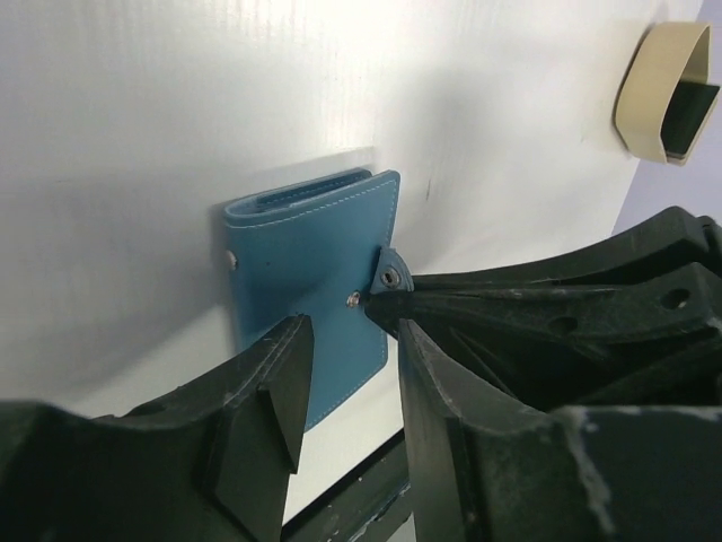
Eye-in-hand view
Input: Next, the distance between the surface at (x=284, y=299) and the surface at (x=367, y=337). Roughly is fine. Reply in plain English.
Output: It's about 6 cm.
Input: distance from camera to the surface at (x=249, y=183)? Roughly is fine. Reply in plain English.
Output: Around 15 cm.
Input: What depth would a depth sensor at the camera report for the surface at (x=135, y=314)? Roughly is fine. Reply in plain English.
Output: About 14 cm from the camera.
Input: What's the distance to the surface at (x=263, y=232) from the camera position? Roughly is fine. Reply in plain English.
Output: 15 cm from the camera.
Input: What's the distance between the surface at (x=138, y=195) and the surface at (x=135, y=314)? Roughly is fine. Reply in plain English.
Output: The distance is about 4 cm.
Input: Looking at this photo, what's the depth of the surface at (x=686, y=139)? Roughly is fine. Reply in plain English.
Output: Estimated at 47 cm.
Input: What's the depth to the surface at (x=284, y=299)? Roughly is fine. Reply in plain English.
Output: Close to 17 cm.
